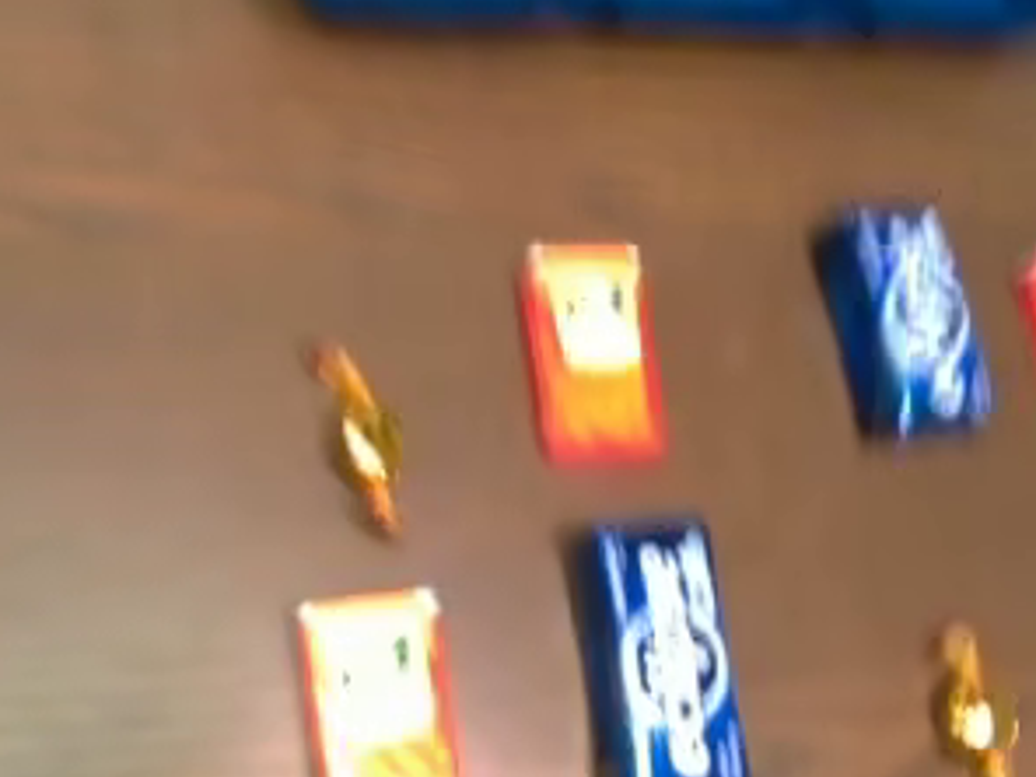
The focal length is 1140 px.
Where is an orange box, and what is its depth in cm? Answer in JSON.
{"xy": [593, 362], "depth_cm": 35.9}
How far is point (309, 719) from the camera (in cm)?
31.1
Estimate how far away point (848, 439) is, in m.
0.380
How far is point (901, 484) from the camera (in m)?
0.380
